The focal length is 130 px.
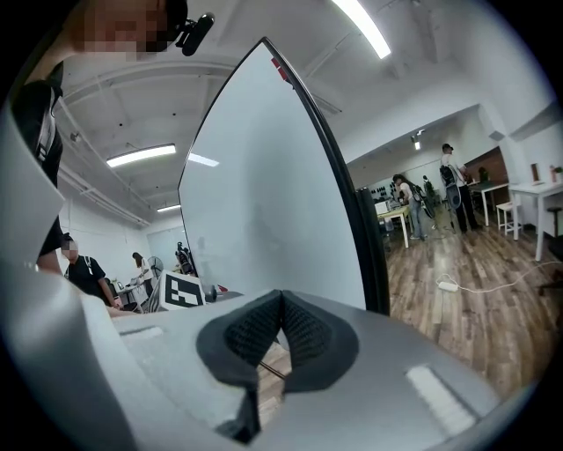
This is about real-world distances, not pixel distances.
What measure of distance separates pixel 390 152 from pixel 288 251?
3999 mm

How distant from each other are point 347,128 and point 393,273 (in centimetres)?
334.0

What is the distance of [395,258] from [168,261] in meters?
6.93

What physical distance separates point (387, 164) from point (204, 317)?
4.12m

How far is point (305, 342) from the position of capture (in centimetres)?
6.6

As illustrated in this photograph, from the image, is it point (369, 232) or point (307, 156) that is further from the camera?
point (307, 156)

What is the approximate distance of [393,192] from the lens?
275.9 cm

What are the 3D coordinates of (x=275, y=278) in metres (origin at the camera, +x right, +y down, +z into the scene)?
(-0.017, 0.139, 0.320)

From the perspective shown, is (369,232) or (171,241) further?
(171,241)

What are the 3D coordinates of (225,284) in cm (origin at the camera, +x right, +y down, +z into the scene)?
(-26.7, 28.7, 56.4)

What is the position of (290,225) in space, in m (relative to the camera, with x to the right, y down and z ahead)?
(0.016, 0.004, 0.263)

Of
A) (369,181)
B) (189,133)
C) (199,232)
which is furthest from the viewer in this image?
(369,181)

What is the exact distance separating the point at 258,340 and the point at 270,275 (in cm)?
26.9

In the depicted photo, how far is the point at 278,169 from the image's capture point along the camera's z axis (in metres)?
0.26

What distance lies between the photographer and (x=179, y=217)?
453.1 cm

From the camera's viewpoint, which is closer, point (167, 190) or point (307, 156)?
point (307, 156)

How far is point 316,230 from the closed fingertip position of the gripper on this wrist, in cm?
14.5

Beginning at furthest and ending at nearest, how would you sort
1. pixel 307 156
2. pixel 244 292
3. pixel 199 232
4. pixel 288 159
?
pixel 199 232 → pixel 244 292 → pixel 288 159 → pixel 307 156

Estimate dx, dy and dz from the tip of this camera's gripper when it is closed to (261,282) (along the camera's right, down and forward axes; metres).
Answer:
(-0.053, 0.115, 0.255)

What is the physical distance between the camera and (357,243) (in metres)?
0.18

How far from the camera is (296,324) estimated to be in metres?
0.08

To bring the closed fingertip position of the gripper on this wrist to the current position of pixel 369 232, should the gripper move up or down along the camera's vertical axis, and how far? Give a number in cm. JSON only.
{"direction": "up", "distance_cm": 4.0}

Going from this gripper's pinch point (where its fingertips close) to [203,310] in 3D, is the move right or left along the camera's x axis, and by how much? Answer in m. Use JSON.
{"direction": "left", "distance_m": 0.037}

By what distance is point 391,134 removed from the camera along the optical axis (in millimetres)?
2105

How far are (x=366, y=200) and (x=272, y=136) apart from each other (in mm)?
227

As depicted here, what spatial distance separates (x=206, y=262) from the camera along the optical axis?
70.2 cm

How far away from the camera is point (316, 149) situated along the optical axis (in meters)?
0.20
